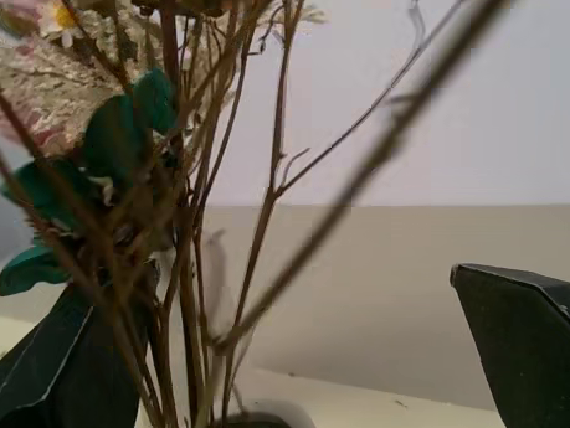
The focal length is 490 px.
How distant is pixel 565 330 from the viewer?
0.070 m

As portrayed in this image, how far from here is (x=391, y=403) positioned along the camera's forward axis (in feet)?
1.065

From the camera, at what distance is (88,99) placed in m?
0.136

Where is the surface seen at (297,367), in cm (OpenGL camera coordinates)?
(1.0, -11.8, -37.4)

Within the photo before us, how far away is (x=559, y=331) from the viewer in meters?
0.071

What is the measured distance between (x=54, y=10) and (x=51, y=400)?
113 millimetres

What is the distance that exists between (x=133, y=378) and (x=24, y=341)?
0.078 feet

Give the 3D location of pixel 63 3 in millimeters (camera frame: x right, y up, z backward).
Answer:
(-57, 55, -125)

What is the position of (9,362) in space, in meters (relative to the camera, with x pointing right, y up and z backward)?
(-0.037, -0.020, -0.063)

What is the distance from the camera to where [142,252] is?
106 mm

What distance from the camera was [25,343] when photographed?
0.066 m

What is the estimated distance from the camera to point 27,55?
132 millimetres

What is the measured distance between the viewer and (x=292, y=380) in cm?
35.9

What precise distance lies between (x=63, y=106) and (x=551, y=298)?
126mm

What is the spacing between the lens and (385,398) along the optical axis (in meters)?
0.329
